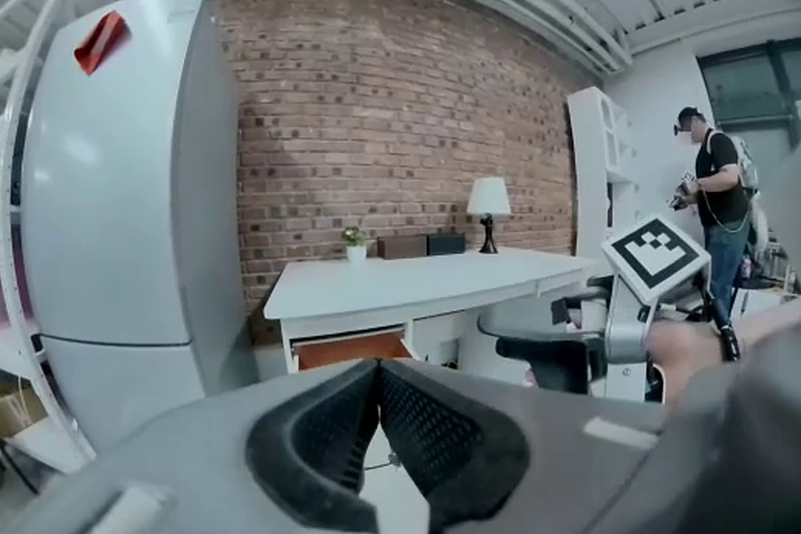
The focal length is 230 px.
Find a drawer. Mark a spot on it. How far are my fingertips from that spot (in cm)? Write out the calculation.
Where the fingertips would meet: pixel (394, 356), depth ≈ 11.0 cm
Drawer: pixel (385, 344), depth ≈ 60.5 cm
Forward = object depth − fingertip depth = 60.5 − 11.0 = 49.5 cm
Right of the fingertips ≈ 1.2 cm
Down from the fingertips ≈ 20.4 cm
Distance = √(forward² + right² + down²) = √(49.5² + 1.2² + 20.4²) = 53.6 cm
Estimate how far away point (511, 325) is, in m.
0.197
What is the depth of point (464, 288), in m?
0.589
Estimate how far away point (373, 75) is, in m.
1.024
